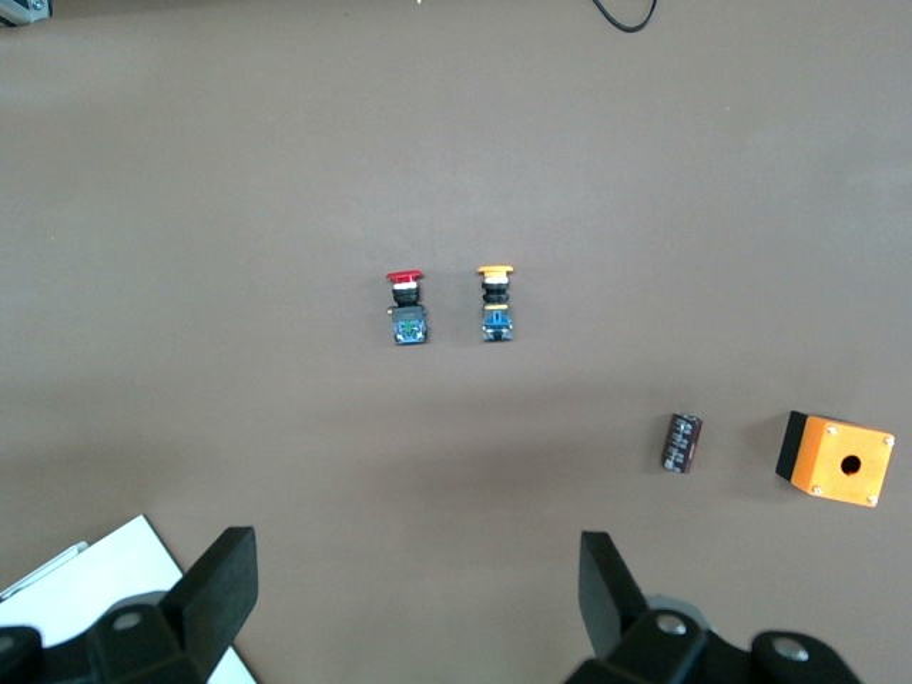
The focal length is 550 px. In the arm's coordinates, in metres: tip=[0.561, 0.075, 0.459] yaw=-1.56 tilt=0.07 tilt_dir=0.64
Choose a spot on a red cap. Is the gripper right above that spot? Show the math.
Red cap: pixel (401, 277)
Spot straight below the gripper: (462, 371)
Offset right in the image ≈ -0.064 m
Offset up in the image ≈ 0.105 m
Image right, in the arm's axes = (cos(yaw), sin(yaw)) = (cos(-1.56), sin(-1.56)) = (0.011, -1.000)
Image up, in the arm's axes = (-sin(yaw), cos(yaw)) = (1.000, 0.011)
Move = offset right × image right + offset up × image up = -0.064 × (0.011, -1.000) + 0.105 × (1.000, 0.011) = (0.104, 0.065) m
New position = tip + move = (0.561, 0.075) + (0.104, 0.065) = (0.665, 0.140) m
Distance to move = √(0.104² + 0.065²) = 0.123 m
Lined up (within 0.02 m)? 0.123 ≥ 0.02, so no
